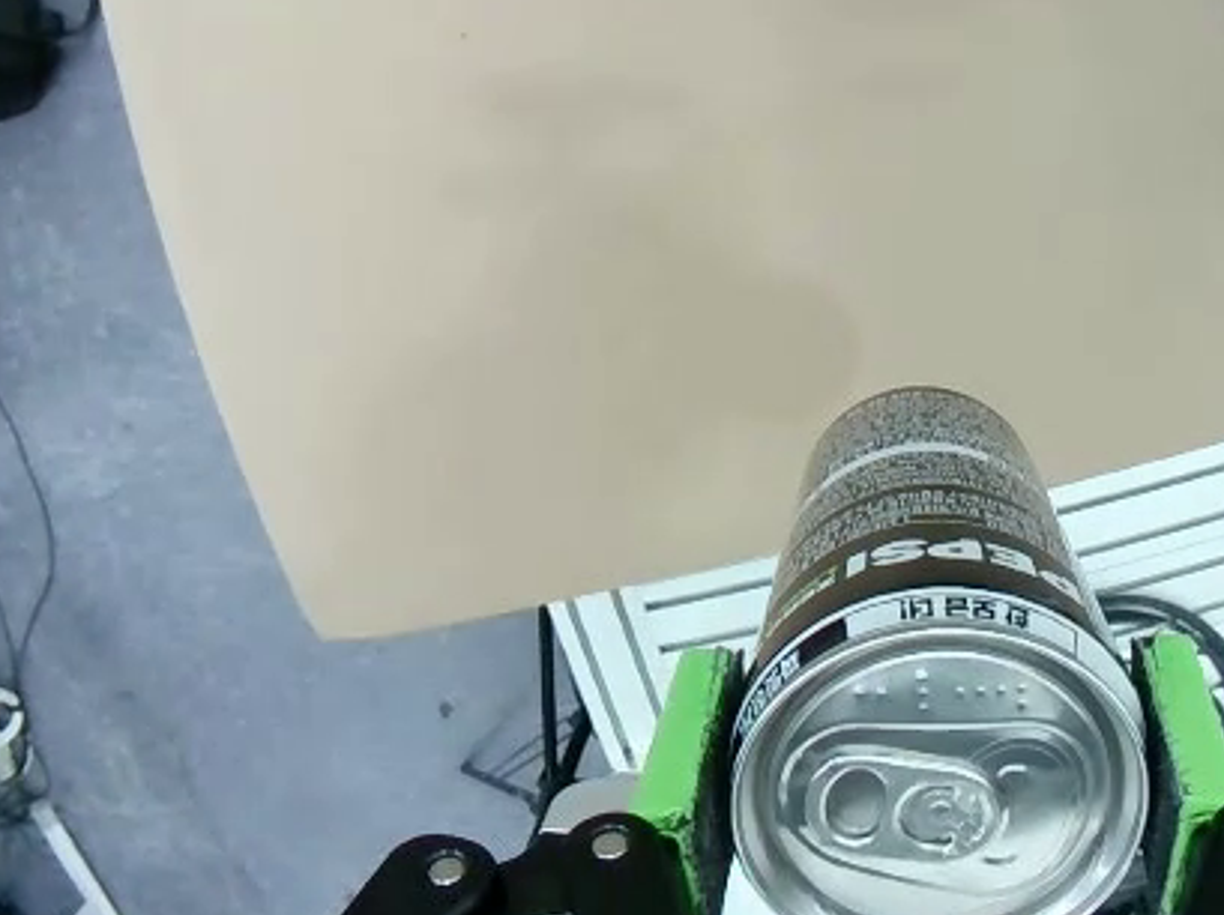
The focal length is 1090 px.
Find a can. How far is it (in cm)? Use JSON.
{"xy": [929, 719], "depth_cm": 11.4}
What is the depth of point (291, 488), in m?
0.48
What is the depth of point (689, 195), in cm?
43.3
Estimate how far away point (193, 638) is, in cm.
154.3
